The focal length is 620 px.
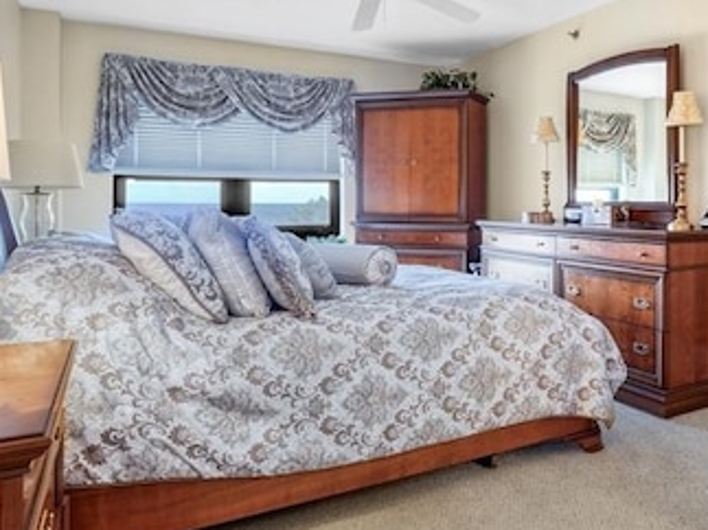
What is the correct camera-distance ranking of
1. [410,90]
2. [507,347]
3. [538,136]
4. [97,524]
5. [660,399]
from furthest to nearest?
1. [410,90]
2. [538,136]
3. [660,399]
4. [507,347]
5. [97,524]

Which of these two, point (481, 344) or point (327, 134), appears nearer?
point (481, 344)

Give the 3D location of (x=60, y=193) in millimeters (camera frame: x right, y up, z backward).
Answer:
(-2021, 539, -4983)

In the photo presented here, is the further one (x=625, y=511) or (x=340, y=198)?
(x=340, y=198)

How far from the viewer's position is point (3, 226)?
2.69m

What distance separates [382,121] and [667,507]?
12.6 feet

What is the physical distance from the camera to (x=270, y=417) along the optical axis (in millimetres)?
2117

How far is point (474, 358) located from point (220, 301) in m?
0.93

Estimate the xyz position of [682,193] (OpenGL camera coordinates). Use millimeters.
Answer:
(1854, 397, -3212)

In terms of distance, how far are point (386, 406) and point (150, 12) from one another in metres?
3.67

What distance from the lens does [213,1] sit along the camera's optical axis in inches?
170

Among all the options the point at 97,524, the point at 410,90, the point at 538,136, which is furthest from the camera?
the point at 410,90

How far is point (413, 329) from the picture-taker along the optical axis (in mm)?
2288

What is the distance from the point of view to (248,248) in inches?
92.9

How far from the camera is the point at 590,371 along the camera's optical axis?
8.31 feet

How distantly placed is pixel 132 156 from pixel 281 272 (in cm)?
337

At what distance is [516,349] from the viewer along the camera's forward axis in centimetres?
244

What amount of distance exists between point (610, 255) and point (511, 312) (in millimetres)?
1216

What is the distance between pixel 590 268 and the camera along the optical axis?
3486 millimetres

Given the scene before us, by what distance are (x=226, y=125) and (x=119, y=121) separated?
0.77 meters

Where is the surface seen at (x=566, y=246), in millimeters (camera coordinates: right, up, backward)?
(1315, 114, -3675)

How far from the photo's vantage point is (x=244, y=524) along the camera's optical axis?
90.7 inches
